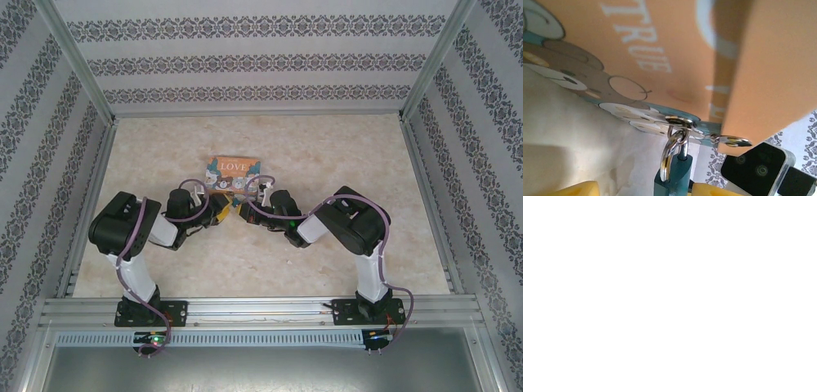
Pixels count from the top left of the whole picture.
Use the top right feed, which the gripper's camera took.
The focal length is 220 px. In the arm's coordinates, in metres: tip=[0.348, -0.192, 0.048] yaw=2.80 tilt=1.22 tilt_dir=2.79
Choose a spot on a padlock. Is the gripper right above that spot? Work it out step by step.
Padlock: at (673, 186)
Spot straight below the gripper: (645, 193)
Gap right in the image ≈ 0.005 m
Gap up in the image ≈ 0.003 m
Image right, in the arm's axes = (cos(yaw), sin(yaw)) = (cos(2.80), sin(2.80)) = (-0.942, 0.335)
Image up, in the arm's axes = (-sin(yaw), cos(yaw)) = (-0.335, -0.942)
Move = gap right * image right + gap up * image up = 0.005 * (-0.942, 0.335) + 0.003 * (-0.335, -0.942) = (-0.006, -0.001) m
Target = tip + move = (0.348, -0.192) + (-0.006, -0.001) = (0.342, -0.193) m
Length of the move = sqrt((-0.006)^2 + (-0.001)^2) = 0.006 m
Lined up (within 0.02 m)? 0.006 < 0.02, so yes
